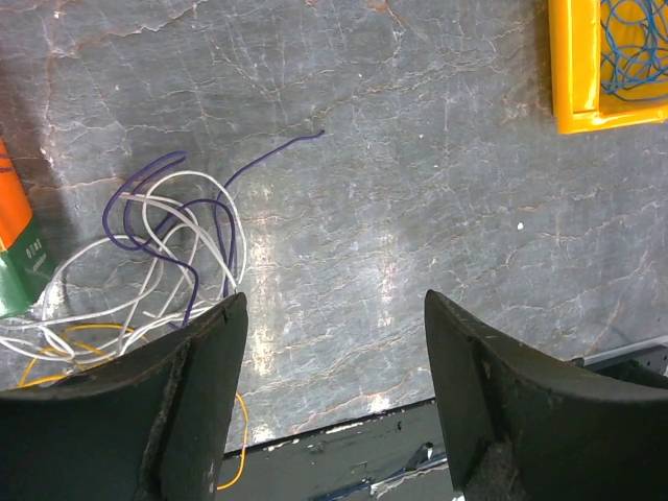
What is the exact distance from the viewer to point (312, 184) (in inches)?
10.39

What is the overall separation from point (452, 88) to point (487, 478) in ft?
0.90

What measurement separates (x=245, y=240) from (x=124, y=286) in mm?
71

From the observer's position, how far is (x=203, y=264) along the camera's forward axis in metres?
0.24

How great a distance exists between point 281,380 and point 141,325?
0.329 feet

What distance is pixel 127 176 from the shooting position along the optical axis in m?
0.21

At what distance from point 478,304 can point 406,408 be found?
109 mm

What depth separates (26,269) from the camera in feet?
0.51

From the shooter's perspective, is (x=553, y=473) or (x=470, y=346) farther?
(x=470, y=346)

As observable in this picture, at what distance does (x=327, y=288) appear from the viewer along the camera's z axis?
28.5 centimetres

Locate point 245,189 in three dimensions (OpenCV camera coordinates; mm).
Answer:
(-57, -37, 245)

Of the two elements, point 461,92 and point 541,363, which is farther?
point 461,92

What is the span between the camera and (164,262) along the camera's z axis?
23.2 cm

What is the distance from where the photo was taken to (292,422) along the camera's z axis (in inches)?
11.58

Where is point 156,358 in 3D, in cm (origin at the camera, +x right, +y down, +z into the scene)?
(-4.0, 2.3, 8.8)

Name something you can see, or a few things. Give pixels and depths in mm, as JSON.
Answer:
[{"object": "grey table", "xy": [418, 157], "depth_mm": 297}]

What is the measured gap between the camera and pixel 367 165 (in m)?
0.28

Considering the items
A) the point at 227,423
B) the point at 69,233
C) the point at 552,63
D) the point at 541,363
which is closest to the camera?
the point at 541,363
